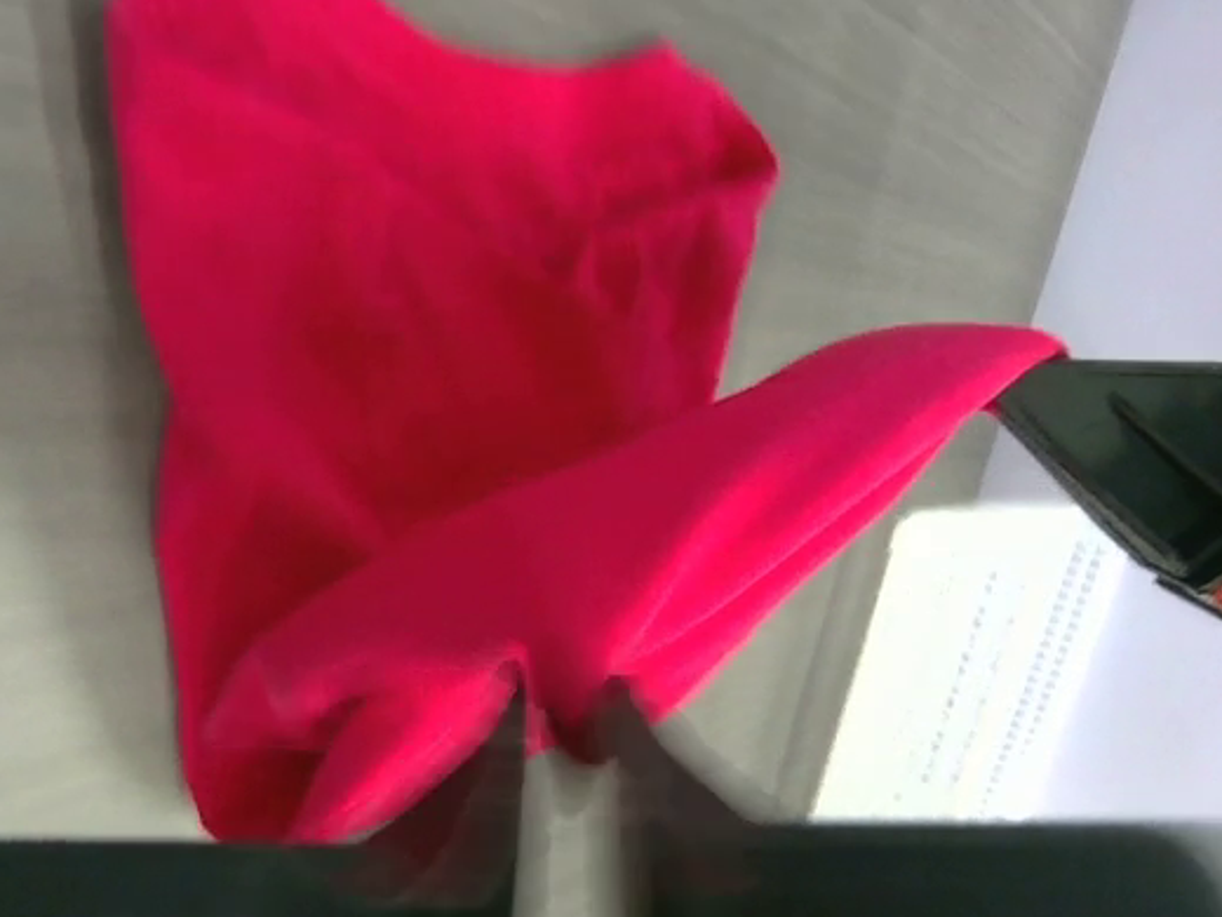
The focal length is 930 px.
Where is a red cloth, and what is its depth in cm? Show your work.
Location: (438, 276)
Opposite edges: (170, 421), (1040, 334)
Size in pixels = √((1040 − 170)² + (421 − 334)²) = 874 px
Physical size ≈ 24.4 cm
Depth = focal length × physical size ÷ size in pixels = 930 × 24.4 ÷ 874 = 26.0 cm
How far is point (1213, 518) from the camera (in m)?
0.27
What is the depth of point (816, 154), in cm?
39.5
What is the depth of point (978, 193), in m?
0.53
